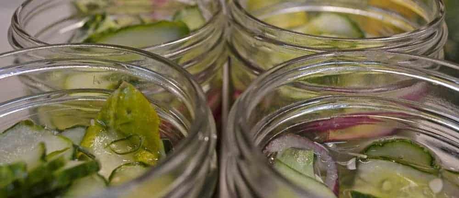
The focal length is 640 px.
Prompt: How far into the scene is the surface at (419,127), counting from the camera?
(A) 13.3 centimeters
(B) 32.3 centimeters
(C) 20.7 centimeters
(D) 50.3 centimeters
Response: C

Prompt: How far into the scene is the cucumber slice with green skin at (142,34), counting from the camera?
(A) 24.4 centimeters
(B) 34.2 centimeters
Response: A

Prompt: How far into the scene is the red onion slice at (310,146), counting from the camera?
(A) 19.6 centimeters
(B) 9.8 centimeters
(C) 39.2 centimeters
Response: A

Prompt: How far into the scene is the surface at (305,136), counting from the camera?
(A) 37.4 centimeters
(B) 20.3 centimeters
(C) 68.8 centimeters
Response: B

